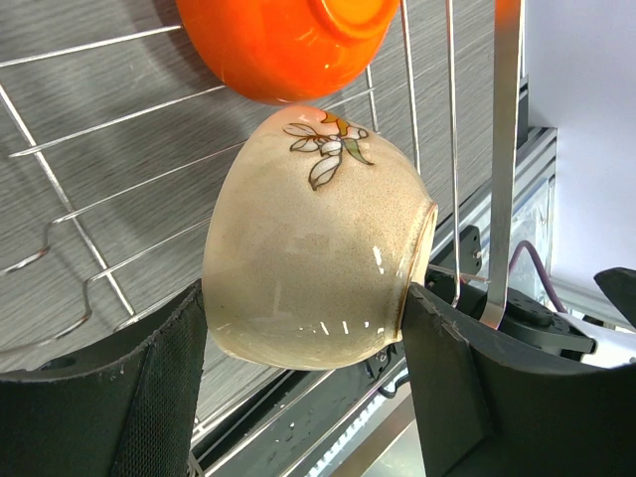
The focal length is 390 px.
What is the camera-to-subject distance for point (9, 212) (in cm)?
17.3

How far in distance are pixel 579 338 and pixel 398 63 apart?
256mm

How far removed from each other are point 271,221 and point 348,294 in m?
0.03

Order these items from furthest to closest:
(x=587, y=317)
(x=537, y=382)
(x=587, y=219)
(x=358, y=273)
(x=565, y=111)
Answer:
(x=587, y=317) > (x=587, y=219) > (x=565, y=111) > (x=358, y=273) > (x=537, y=382)

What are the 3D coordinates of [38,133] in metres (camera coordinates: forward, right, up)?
(0.172, -0.125, 0.048)

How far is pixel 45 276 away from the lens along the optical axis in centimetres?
19.0

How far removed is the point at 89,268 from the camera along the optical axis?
0.663 feet

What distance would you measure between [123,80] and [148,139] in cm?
2.9

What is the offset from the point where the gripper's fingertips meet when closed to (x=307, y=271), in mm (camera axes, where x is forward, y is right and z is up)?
(-25, 0, 8)

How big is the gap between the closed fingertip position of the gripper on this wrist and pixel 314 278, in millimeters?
26

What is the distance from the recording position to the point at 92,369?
0.07 meters

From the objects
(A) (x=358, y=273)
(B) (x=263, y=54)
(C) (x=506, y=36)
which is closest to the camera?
(A) (x=358, y=273)

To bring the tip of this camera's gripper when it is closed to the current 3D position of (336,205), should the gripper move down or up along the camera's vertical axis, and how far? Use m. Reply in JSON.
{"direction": "up", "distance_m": 0.030}

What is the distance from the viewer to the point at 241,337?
0.13m

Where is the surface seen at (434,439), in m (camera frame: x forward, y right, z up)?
(0.108, 0.032, -0.055)

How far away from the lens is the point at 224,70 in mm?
179

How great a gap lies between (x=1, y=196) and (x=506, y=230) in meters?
0.27

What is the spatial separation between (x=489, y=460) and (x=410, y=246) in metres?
0.07

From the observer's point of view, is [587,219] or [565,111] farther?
[587,219]

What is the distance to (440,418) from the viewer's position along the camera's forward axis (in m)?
0.10

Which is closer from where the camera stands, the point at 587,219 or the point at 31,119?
the point at 31,119

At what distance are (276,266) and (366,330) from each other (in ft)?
0.12

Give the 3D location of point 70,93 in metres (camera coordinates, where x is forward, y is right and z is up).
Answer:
(0.175, -0.113, 0.067)

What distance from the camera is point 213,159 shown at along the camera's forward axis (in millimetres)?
228

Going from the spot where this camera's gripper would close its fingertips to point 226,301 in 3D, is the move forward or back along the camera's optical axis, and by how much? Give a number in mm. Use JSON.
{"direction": "back", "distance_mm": 21}

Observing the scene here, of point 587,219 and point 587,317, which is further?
point 587,317

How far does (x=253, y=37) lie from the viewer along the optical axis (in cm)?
15.9
